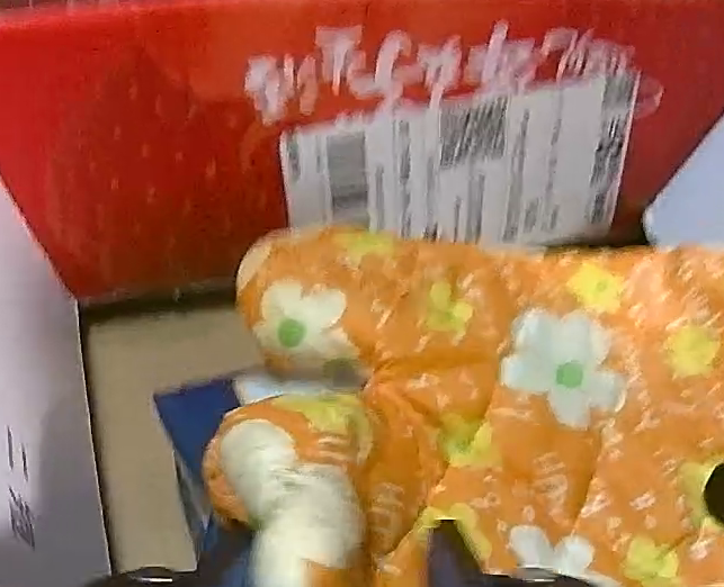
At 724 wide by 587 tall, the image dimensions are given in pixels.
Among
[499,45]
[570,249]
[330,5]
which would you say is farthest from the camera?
[570,249]

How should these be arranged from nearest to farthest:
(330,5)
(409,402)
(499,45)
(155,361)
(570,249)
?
(409,402) < (330,5) < (499,45) < (155,361) < (570,249)

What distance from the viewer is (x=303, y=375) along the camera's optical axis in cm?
20.9

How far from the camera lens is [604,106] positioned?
0.276 meters

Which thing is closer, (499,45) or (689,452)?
(689,452)

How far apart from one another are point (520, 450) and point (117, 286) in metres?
0.149

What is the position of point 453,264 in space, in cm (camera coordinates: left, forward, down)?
(-2.4, 21.9, -0.8)

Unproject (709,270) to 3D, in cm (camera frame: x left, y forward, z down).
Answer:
(-10.3, 23.2, -0.8)

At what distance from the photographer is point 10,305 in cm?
20.8

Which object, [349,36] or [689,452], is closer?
[689,452]

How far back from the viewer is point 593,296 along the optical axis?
0.734 ft

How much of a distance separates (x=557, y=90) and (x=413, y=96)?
51 mm

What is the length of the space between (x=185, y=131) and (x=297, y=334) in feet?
0.247

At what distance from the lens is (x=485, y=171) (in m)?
0.281

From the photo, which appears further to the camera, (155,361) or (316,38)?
(155,361)

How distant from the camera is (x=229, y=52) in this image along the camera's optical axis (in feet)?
0.734

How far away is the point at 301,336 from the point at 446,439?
0.144ft

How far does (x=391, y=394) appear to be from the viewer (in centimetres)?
19.1

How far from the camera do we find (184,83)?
22.7 centimetres

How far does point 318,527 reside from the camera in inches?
5.15

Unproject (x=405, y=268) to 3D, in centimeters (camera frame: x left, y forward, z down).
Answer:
(-1.1, 21.5, -0.7)

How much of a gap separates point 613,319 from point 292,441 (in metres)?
0.113

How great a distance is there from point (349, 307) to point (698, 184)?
0.174 metres
